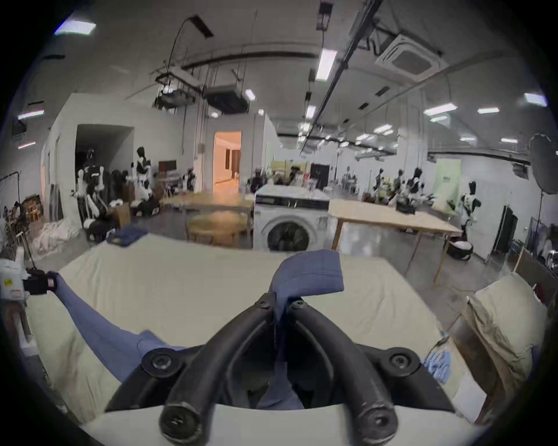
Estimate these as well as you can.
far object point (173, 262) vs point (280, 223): point (280, 223)
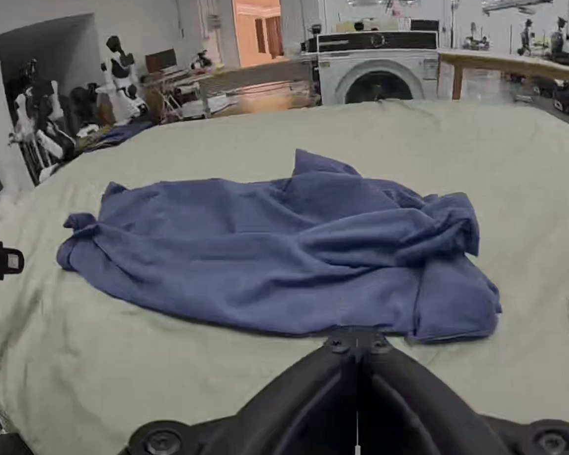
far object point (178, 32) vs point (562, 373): point (178, 32)
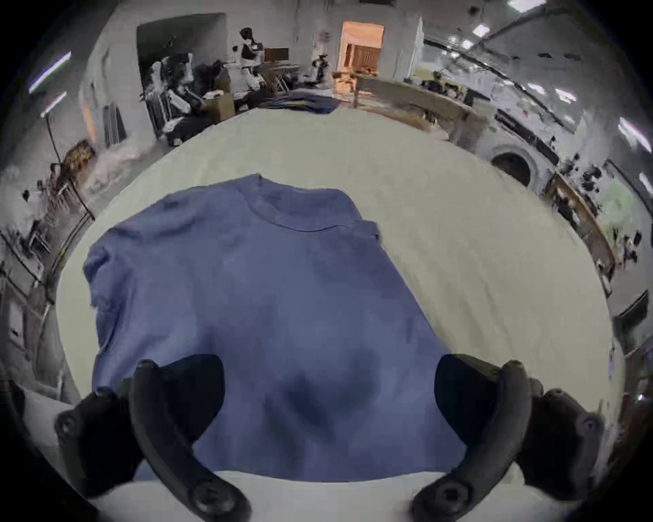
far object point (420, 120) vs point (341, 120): point (420, 120)
